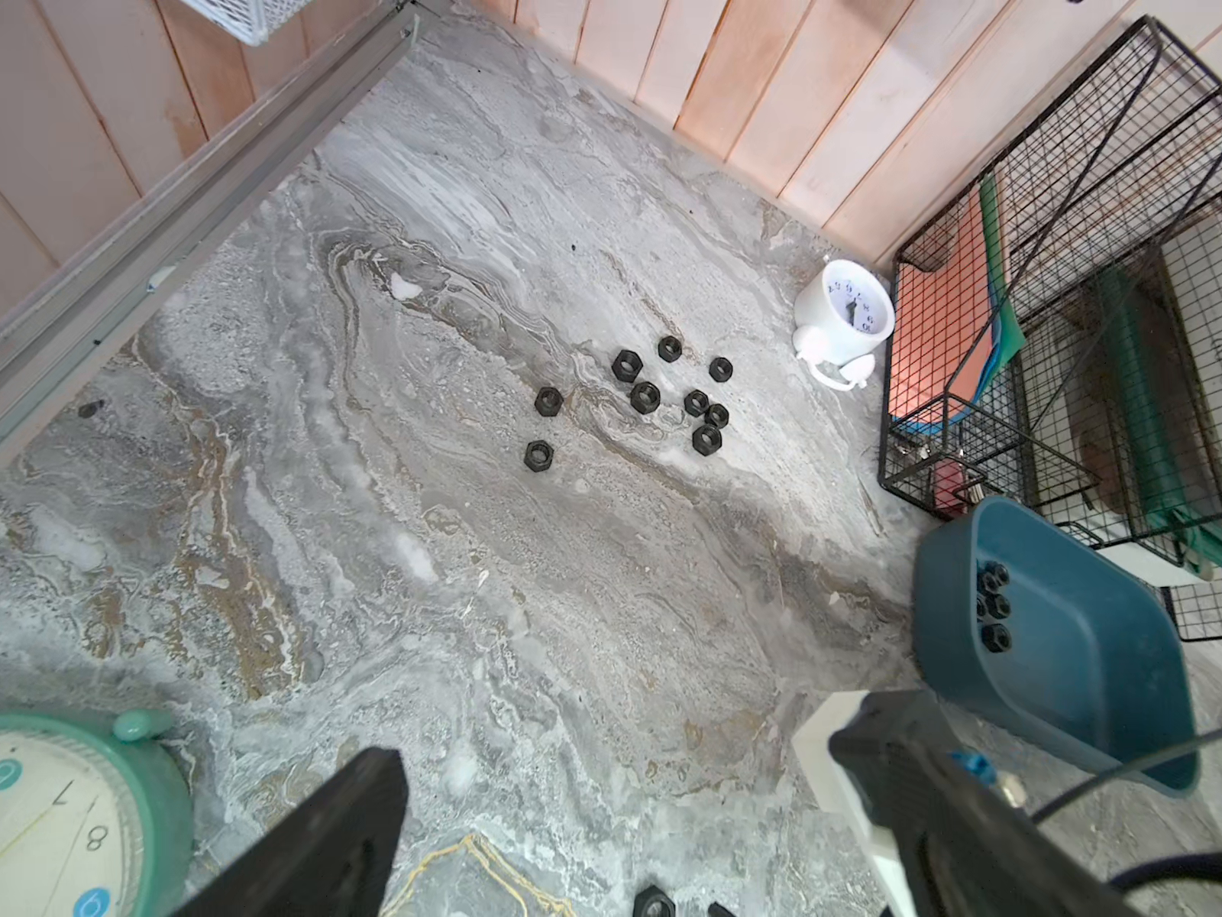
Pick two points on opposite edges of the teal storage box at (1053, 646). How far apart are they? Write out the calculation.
Physical size ≈ 25.4 cm
Edge pixels: (916, 559), (1193, 734)
Size in the image = sqrt((1193 - 916)^2 + (734 - 559)^2) = 328 px
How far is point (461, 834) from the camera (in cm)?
26.2
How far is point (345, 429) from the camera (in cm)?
30.9
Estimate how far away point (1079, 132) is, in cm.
45.6
